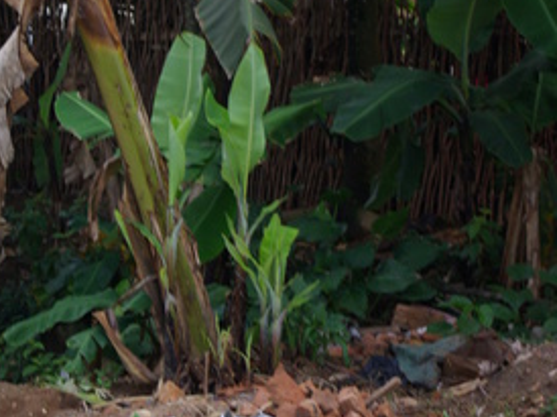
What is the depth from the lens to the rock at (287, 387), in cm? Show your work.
Edge pixels: (272, 374), (298, 404)
Actual span across the view ~ 18.1 cm
Span in the image = sqrt((298 - 272)**2 + (404 - 374)**2) = 40 px
Focal length ~ 2210 px
Depth = focal length * actual span / span in the image = 2210 * 18.1 / 40 = 1000.0 cm
